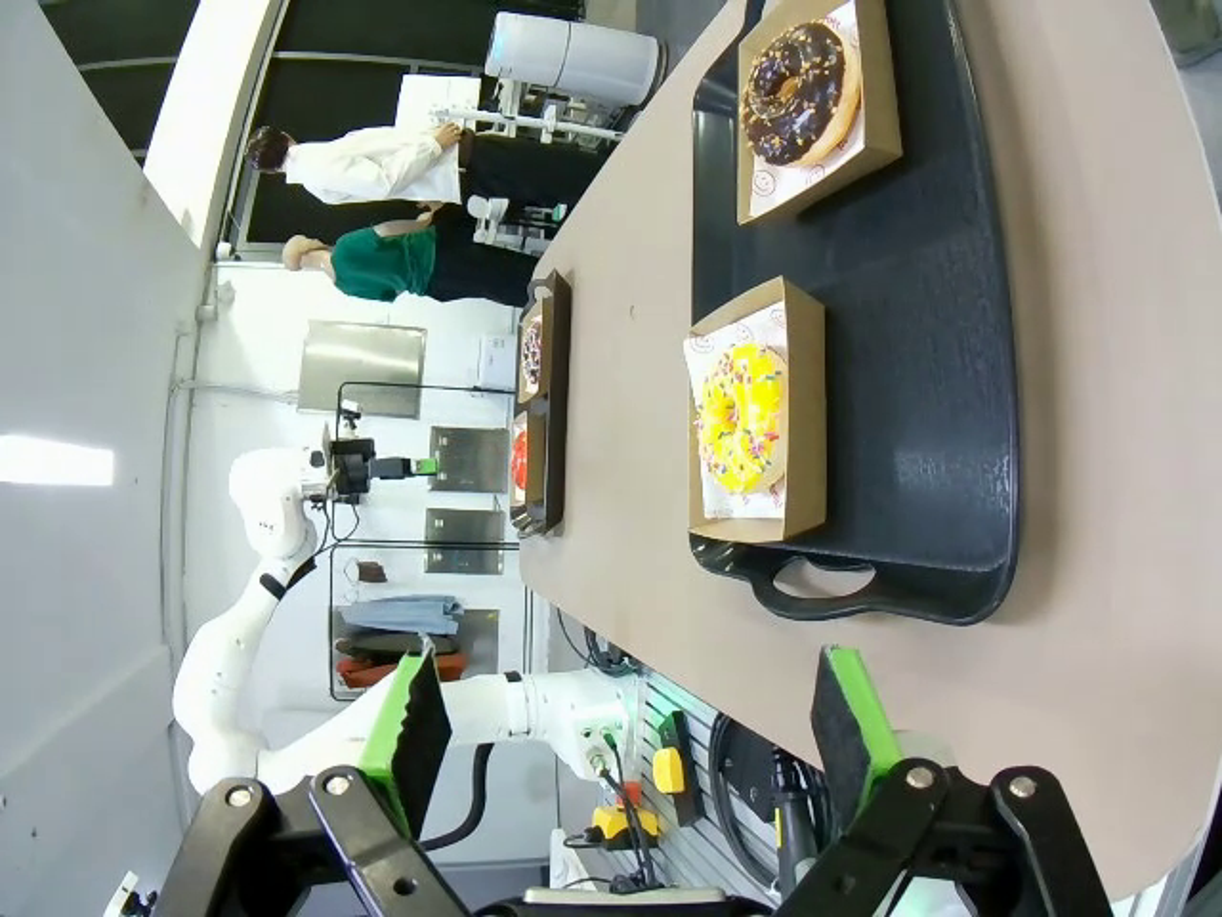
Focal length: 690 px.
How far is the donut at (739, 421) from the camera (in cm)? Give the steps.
True span ≈ 8.8 cm
Edge pixels: (741, 344), (741, 493)
Span in the image = 493 - 344 = 149 px
Depth = focal length · true span / span in the image = 690 · 8.8 / 149 = 40.8 cm
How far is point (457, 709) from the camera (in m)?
1.001
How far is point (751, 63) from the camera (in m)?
0.384
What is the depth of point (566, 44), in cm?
260.5
